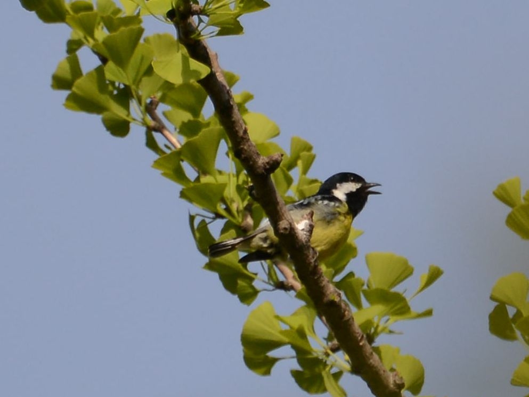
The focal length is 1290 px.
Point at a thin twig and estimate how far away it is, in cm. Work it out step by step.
Position in the image: (160, 122)
Opposite edges: (147, 102), (176, 148)
Apparent size = √((176 − 147)² + (148 − 102)²) = 54 px
Physical size ≈ 2.9 cm
Depth = focal length × physical size ÷ apparent size = 1290 × 2.9 ÷ 54 = 69.3 cm
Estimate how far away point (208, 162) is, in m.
0.650
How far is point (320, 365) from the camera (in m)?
0.624
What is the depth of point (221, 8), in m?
0.540
